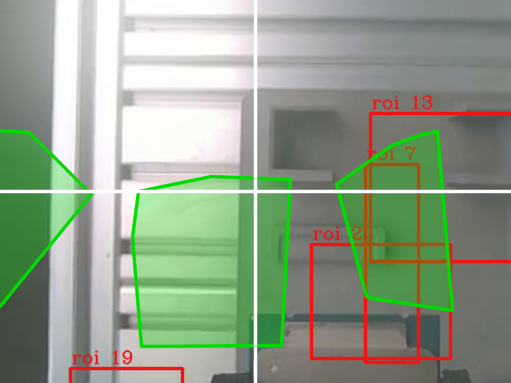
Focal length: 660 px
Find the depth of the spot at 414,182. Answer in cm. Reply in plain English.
33.9 centimetres from the camera.
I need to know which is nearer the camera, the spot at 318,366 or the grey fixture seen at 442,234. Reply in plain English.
the spot at 318,366
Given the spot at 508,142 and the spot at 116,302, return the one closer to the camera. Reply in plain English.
The spot at 508,142, by the look of it.
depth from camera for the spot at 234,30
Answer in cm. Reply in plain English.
The depth is 35.1 centimetres.
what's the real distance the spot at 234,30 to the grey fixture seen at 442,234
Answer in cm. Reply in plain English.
Close to 15.5 centimetres.
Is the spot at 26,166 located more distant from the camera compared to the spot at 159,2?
yes
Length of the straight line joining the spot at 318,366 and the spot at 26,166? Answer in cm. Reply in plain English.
About 115.1 centimetres, straight-line.
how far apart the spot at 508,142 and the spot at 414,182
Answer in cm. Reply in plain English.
Estimated: 5.2 centimetres.
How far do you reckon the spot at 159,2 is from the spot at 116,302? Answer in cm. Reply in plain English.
The distance is about 16.4 centimetres.
